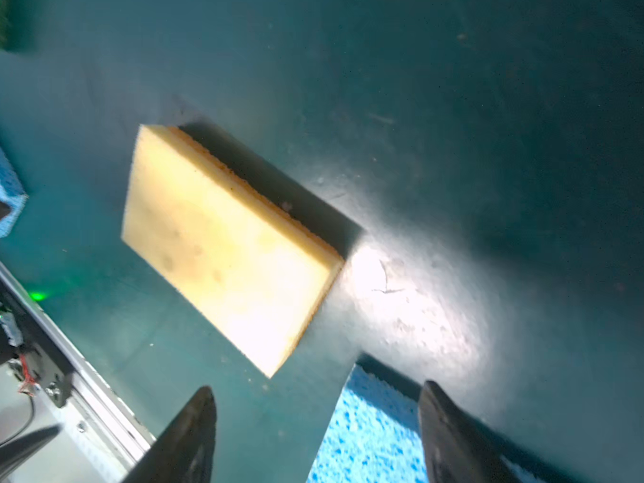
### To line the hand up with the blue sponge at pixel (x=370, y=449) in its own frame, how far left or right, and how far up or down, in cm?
Right: 2.9 centimeters, down: 6.9 centimeters.

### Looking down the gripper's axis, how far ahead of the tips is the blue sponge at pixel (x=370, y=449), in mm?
~26 millimeters.

